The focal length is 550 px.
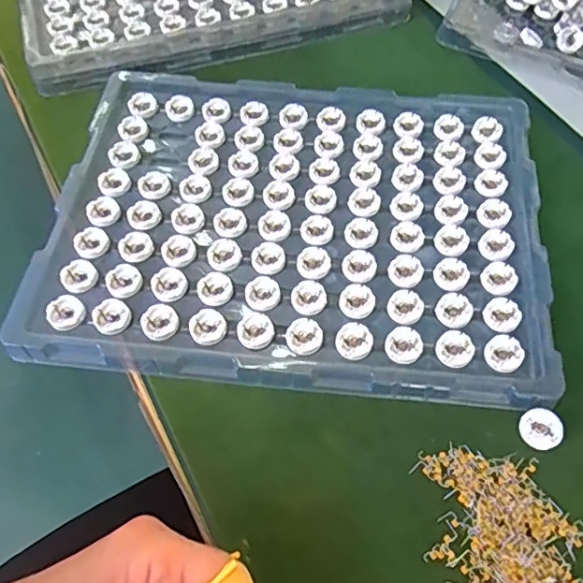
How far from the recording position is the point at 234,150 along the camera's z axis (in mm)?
436

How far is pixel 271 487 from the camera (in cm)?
31.9

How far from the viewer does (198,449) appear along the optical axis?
0.335 m

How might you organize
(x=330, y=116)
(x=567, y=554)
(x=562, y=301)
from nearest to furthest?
(x=567, y=554) → (x=562, y=301) → (x=330, y=116)

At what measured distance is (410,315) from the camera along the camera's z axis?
35.6 cm

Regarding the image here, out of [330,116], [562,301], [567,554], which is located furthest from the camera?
[330,116]

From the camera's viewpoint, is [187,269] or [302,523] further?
[187,269]

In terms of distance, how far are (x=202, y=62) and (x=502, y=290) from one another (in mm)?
320

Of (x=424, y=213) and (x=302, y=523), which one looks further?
(x=424, y=213)

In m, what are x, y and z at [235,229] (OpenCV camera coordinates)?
(-0.040, -0.044, 0.396)

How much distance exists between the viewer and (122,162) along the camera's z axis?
16.94 inches

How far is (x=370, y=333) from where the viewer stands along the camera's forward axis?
351mm

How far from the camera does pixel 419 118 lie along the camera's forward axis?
446 millimetres

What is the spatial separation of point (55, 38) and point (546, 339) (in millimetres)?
464

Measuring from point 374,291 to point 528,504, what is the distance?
15.5 centimetres

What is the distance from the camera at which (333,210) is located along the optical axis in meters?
0.403

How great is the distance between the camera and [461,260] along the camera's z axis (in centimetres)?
37.6

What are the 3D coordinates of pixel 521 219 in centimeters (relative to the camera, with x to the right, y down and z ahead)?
(16.5, -5.2, 38.9)

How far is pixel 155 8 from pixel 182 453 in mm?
394

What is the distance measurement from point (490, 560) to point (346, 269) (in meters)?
0.193

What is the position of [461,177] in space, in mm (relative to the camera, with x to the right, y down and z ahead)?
(129, -87, 413)

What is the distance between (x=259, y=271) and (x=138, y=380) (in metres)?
0.105
